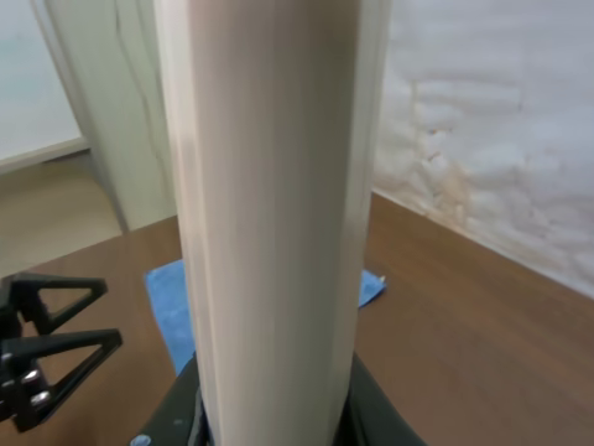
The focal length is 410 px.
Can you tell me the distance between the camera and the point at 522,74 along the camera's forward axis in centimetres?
51.8

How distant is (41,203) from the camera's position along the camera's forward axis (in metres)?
1.324

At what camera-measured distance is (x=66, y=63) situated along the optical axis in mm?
1253

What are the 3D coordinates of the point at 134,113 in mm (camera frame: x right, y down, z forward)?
(-597, -401, 1451)

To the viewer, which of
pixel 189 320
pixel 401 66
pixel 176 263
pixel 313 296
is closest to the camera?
pixel 313 296

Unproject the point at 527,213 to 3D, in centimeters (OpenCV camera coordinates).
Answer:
(31.4, -1.3, 57.2)

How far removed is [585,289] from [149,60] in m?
1.434

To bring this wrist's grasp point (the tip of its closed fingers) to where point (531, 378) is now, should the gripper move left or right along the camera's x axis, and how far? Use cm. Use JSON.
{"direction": "right", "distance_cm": 25.2}

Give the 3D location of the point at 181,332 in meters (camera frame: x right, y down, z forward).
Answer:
(-0.165, 0.156, 0.567)

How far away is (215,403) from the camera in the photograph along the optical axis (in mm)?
64

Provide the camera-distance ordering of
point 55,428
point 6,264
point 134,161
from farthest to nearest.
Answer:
1. point 134,161
2. point 6,264
3. point 55,428

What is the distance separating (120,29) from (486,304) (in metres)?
1.378

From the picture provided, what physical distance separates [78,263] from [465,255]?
2.348ft

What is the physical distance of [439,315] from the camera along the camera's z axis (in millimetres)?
536

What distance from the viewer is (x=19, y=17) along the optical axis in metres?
1.116

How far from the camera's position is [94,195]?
4.694 feet

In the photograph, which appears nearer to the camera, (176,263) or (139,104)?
(176,263)

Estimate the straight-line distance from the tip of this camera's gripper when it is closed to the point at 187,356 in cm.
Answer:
47.0

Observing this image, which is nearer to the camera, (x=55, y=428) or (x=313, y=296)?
(x=313, y=296)

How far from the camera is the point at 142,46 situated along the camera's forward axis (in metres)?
1.397

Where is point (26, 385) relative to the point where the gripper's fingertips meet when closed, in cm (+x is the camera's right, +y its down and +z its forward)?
(-18.8, 8.6, 17.8)

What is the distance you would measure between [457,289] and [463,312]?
4.6 cm

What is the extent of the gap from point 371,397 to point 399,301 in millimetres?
521

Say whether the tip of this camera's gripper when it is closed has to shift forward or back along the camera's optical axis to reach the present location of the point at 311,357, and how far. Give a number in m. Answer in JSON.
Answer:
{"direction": "back", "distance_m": 0.040}

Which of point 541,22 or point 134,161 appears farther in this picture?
point 134,161

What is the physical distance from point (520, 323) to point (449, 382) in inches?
5.12

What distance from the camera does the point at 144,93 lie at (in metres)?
1.456
